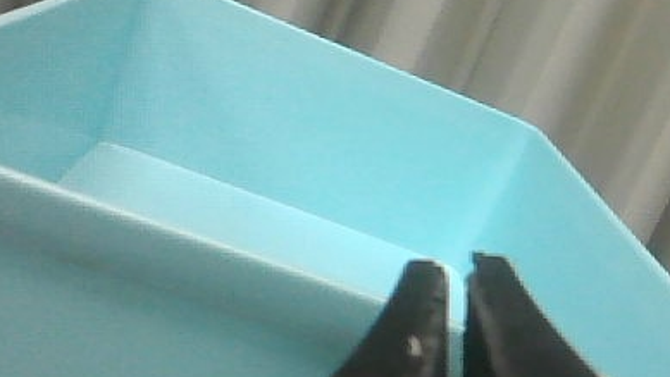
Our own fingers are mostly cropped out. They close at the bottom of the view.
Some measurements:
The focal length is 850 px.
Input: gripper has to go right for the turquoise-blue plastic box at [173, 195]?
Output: no
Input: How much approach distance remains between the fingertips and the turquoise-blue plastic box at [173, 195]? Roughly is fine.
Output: 0.30 m
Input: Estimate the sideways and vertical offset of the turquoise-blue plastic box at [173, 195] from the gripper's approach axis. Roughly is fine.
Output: 0.14 m left, 0.12 m down
